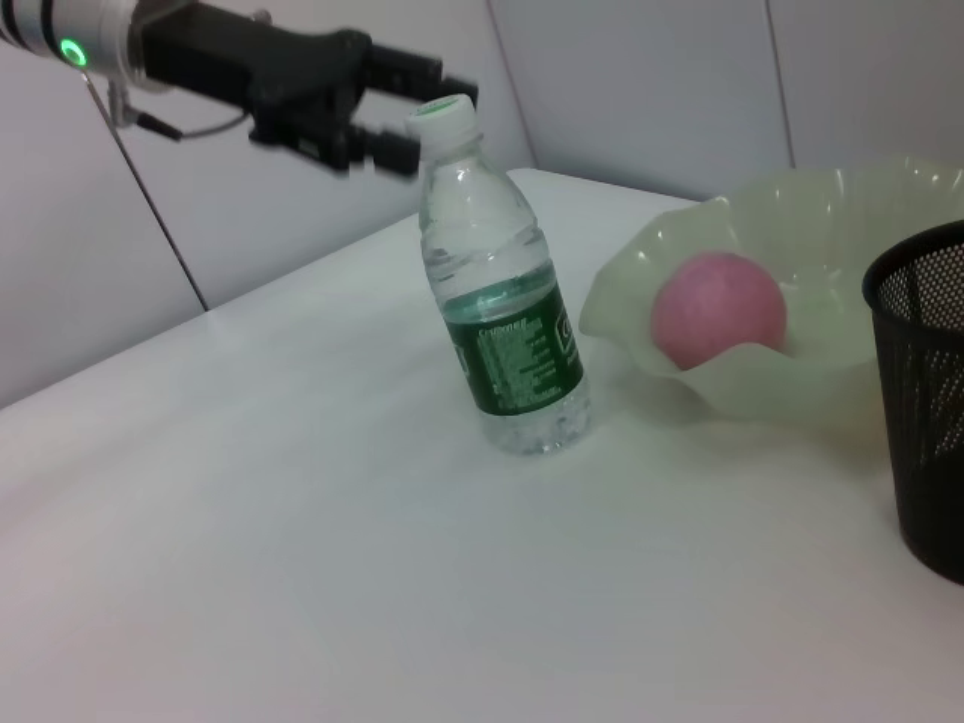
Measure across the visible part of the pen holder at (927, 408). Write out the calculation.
Real span ≈ 11.3 cm
Edge pixels: (912, 237), (912, 552)
Span in pixels = 552 - 237 = 315 px
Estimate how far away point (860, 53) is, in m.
0.516
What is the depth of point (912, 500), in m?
0.320
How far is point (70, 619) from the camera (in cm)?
46.3
